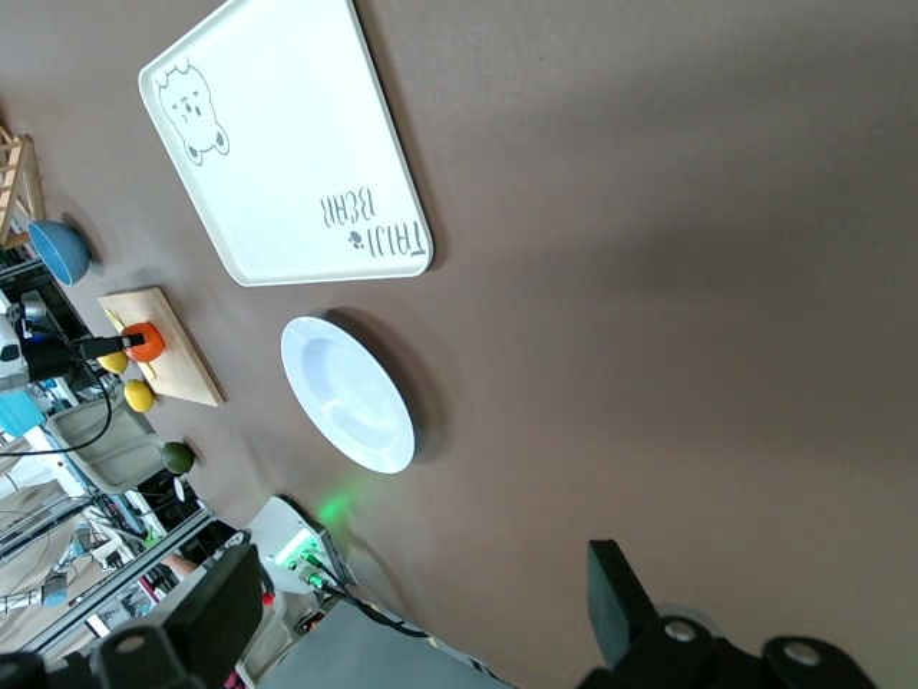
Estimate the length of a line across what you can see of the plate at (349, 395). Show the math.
Physical size: about 21.7 cm
Opposite edges: (290, 322), (405, 467)
Size in the image = sqrt((405 - 290)^2 + (467 - 322)^2) = 185 px
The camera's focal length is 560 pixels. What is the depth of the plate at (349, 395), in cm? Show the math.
Distance from the camera = focal length * physical size / size in the image = 560 * 21.7 / 185 = 65.7 cm
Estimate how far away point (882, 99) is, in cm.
26.0
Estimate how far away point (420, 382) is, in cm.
61.1
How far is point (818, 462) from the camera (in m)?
0.372
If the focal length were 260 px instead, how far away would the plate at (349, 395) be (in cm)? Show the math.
Distance from the camera = focal length * physical size / size in the image = 260 * 21.7 / 185 = 30.5 cm
